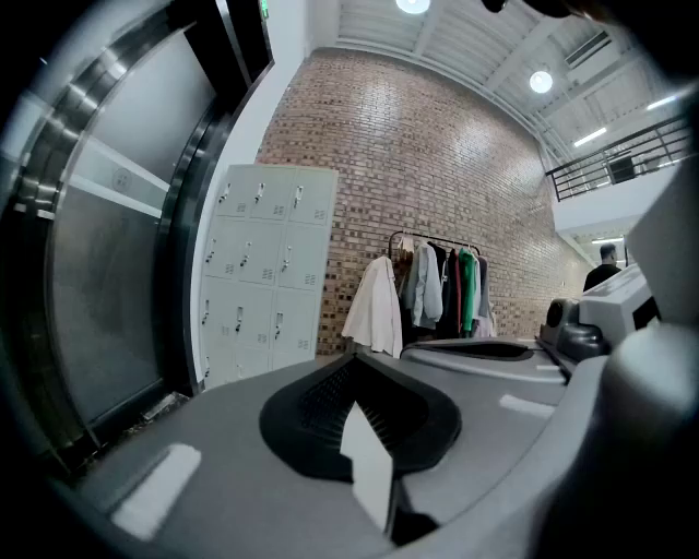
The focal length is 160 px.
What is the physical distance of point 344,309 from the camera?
4.927 feet

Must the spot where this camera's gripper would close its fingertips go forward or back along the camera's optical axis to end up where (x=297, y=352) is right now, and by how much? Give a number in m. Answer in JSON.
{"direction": "forward", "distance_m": 0.923}

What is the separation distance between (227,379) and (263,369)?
33.9 centimetres

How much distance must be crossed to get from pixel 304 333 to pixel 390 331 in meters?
0.591

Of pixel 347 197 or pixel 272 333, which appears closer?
pixel 272 333

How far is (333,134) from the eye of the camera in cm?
150.1

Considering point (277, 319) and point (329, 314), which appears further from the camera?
point (329, 314)

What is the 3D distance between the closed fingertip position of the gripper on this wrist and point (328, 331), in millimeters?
1459

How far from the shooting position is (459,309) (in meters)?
1.156

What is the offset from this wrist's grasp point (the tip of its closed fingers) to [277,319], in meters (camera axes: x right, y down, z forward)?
(-0.488, 0.225, 0.914)

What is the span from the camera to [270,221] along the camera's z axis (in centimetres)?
102.9

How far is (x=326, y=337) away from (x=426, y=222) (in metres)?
1.561

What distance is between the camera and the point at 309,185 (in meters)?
1.064

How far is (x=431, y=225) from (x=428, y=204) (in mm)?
241

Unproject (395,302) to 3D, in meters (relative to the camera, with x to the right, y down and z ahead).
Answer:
(0.338, 0.190, 1.191)

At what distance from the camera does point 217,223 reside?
97.5 cm

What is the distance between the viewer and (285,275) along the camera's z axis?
103.7 cm

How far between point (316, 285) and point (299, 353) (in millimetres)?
479

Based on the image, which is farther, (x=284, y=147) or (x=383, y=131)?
(x=383, y=131)

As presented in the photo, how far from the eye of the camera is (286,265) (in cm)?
103.9

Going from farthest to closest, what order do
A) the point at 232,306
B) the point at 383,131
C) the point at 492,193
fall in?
the point at 492,193
the point at 383,131
the point at 232,306

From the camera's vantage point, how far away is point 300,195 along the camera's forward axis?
1056 mm

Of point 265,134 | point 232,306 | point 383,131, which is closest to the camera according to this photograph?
point 232,306

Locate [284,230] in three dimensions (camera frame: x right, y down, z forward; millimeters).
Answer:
(-442, -314, 1040)

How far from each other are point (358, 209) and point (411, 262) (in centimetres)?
72.5

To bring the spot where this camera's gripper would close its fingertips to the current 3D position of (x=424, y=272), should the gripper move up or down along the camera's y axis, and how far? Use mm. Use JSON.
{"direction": "up", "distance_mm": 91}

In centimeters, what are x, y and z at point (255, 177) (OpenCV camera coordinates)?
(-70.8, -74.5, 101.2)
